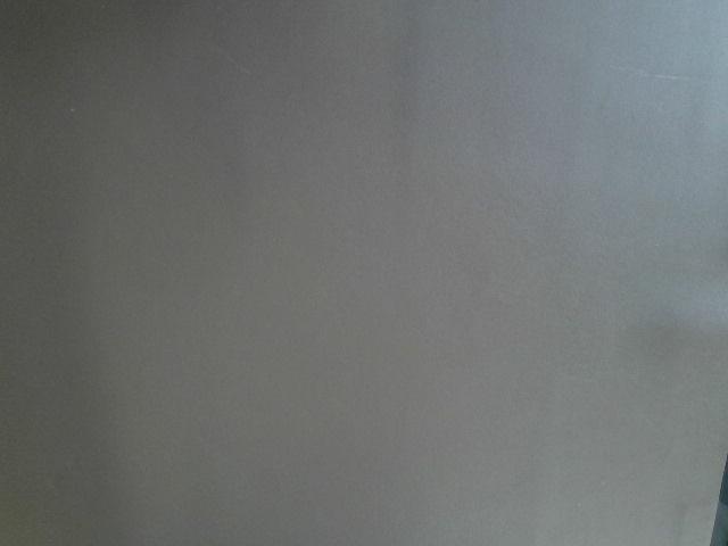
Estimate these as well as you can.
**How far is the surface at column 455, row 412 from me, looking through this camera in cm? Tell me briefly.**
35.4 centimetres.

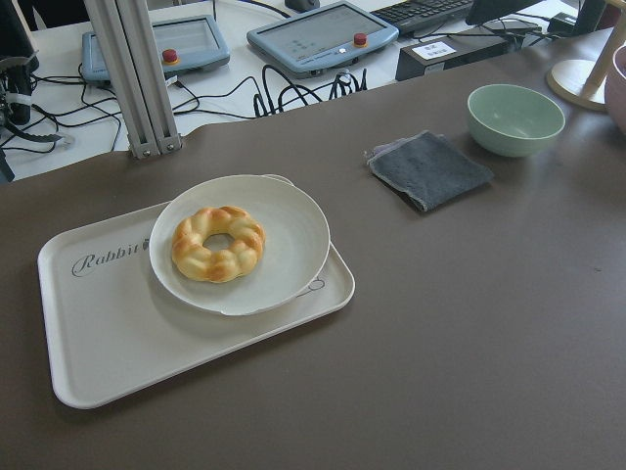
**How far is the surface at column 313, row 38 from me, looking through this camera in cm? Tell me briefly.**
102.8 centimetres.

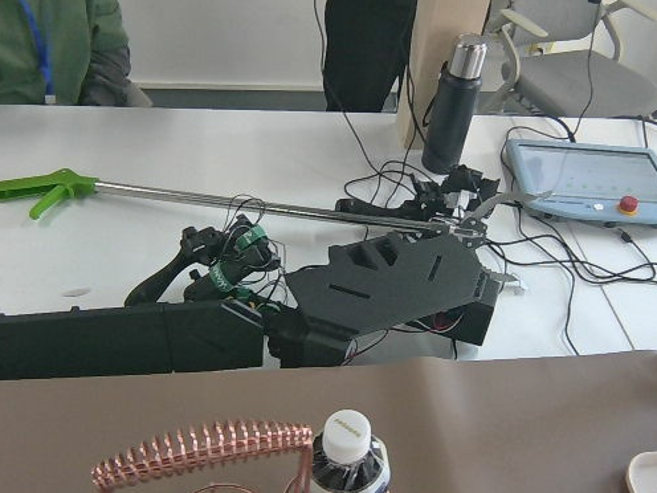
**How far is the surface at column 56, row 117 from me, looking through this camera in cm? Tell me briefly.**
117.1 centimetres.

